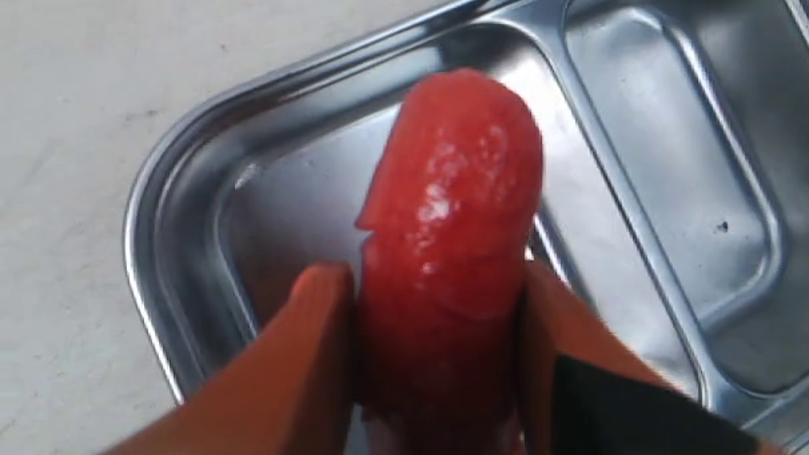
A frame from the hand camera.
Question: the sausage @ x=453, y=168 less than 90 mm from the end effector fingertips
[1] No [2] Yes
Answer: 2

